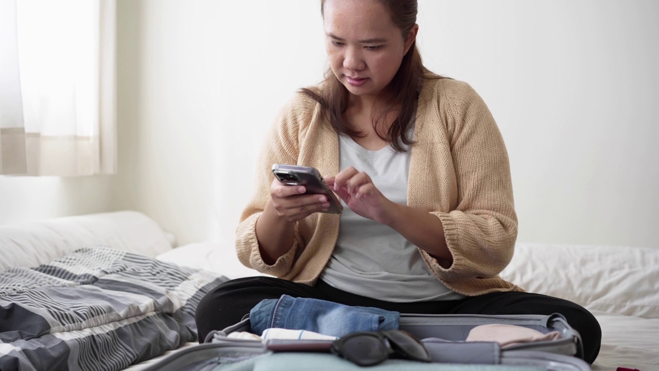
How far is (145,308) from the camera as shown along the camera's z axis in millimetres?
1322

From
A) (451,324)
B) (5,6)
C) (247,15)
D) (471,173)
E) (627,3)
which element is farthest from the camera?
(247,15)

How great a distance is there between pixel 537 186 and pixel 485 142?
1.05 metres

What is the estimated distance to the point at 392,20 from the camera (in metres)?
1.10

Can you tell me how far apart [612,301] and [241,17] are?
1.66 meters

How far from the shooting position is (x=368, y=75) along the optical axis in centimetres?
113

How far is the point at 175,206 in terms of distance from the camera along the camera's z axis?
2.52 meters

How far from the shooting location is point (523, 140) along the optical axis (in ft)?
6.95

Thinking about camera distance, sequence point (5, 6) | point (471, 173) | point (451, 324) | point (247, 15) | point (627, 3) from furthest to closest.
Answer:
point (247, 15) → point (627, 3) → point (5, 6) → point (471, 173) → point (451, 324)

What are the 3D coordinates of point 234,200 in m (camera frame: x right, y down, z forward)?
(-0.38, 0.06, 2.45)

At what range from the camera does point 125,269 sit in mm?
1607

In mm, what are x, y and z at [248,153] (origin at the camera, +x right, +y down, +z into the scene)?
(-320, -126, 2414)

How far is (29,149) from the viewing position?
1.87 meters

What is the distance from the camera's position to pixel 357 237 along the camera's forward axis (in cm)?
116

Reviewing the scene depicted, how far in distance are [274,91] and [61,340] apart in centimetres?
147

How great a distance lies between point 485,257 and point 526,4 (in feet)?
4.26

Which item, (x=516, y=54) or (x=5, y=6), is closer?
(x=5, y=6)

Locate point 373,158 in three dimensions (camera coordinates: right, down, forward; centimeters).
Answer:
(9, -5, 120)

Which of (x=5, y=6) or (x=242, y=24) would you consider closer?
(x=5, y=6)

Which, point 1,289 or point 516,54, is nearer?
point 1,289

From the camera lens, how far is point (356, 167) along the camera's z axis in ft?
3.92

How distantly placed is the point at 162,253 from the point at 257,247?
120 cm

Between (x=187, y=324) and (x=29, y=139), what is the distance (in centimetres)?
88
